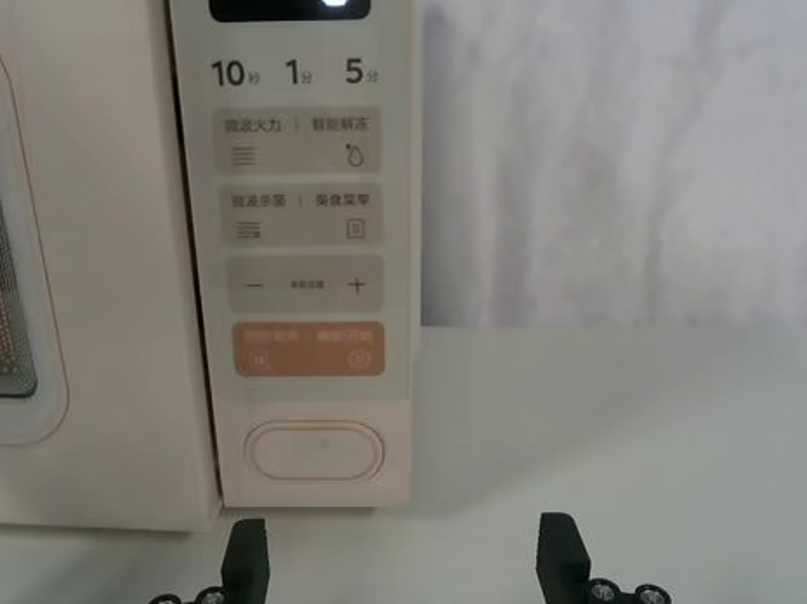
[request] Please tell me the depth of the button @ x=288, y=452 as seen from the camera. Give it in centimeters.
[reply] 28.2 cm from the camera.
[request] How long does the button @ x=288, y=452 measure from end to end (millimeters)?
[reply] around 56 mm
